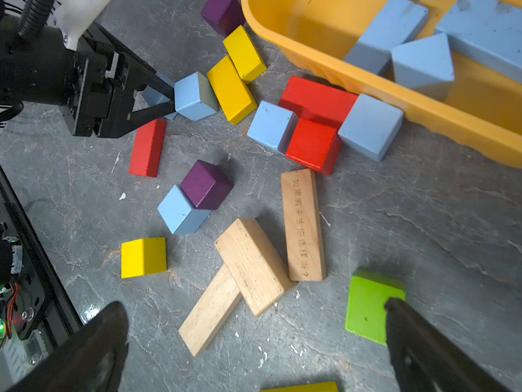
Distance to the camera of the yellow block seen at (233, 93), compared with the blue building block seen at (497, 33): farther.
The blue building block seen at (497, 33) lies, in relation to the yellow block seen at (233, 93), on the right side of it in the image.
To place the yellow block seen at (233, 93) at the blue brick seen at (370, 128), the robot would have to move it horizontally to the right in the image.
